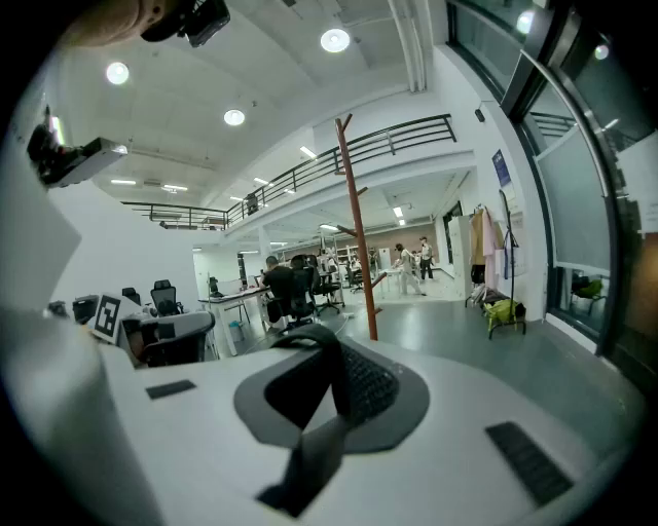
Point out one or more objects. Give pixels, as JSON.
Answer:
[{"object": "black strap", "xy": [315, 435]}]

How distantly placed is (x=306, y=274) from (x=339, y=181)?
2.236m

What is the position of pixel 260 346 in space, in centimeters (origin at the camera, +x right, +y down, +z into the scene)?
(-110.4, 130.1, 205.0)

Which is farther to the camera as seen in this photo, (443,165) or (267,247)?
(267,247)

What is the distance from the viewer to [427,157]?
236.6cm

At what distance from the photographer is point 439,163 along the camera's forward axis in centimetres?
231.2

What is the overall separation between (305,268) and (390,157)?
274.1 centimetres

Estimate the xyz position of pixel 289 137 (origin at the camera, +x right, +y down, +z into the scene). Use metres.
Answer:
(-1.450, -4.091, 4.204)

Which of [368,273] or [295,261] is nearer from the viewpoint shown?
[368,273]

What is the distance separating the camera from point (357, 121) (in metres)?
3.180

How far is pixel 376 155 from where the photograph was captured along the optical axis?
9.849 feet

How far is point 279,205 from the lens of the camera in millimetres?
4077

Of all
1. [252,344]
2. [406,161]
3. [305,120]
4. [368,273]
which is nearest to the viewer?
[368,273]

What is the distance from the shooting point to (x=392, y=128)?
2759 mm

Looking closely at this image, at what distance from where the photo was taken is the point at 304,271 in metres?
2.280

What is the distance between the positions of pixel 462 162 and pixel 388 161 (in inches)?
57.06

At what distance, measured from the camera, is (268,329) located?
2.746 metres

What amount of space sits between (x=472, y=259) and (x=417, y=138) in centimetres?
274.6
